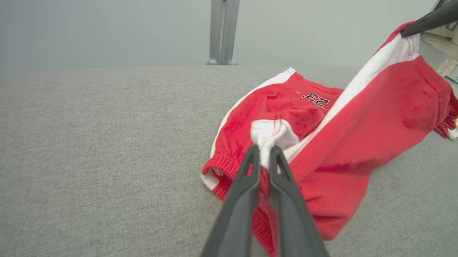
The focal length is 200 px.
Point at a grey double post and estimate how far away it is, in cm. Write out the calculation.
Pixel: (222, 32)
Endpoints: (210, 32), (235, 33)
Span in pixels = sqrt((235 - 210)**2 + (33 - 32)**2) = 25 px
Real span ~ 8.0 cm
Depth = focal length * real span / span in pixels = 200 * 8.0 / 25 = 64.0 cm
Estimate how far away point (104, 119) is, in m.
0.228
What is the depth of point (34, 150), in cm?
18.4
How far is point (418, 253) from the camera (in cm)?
20.3
